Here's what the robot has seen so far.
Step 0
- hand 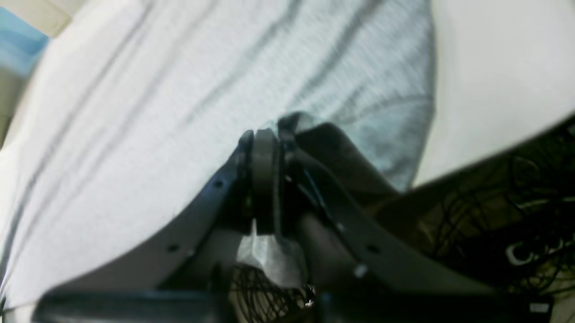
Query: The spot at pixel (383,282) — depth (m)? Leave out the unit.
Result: 0.049
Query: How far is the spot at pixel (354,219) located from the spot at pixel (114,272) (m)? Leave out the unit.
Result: 0.057
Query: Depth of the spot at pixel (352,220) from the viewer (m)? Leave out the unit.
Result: 0.068
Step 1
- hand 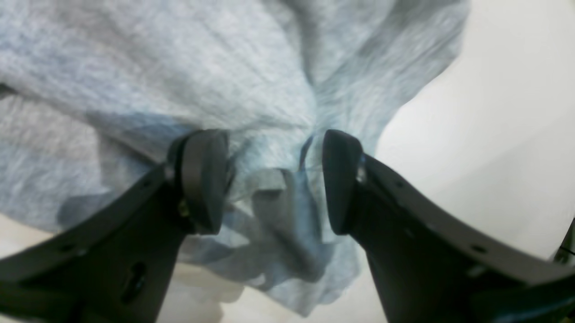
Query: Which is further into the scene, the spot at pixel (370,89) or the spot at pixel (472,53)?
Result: spot at pixel (472,53)
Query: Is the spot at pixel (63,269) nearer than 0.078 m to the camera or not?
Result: Yes
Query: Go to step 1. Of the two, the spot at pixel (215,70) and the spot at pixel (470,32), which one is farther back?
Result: spot at pixel (470,32)
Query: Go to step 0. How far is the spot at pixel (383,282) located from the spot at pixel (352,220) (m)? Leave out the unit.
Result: 0.021
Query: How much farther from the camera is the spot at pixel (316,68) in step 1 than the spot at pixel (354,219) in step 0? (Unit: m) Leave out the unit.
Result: 0.047
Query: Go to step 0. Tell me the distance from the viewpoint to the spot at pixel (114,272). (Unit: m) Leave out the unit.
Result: 0.050
